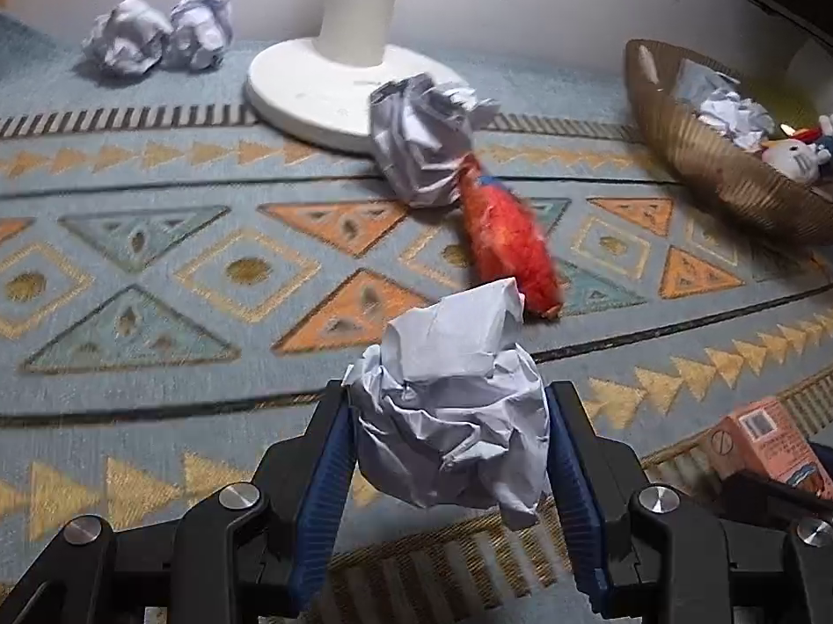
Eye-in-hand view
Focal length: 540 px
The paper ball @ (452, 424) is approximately 0.038 m in width.
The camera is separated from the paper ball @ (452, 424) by 0.099 m.
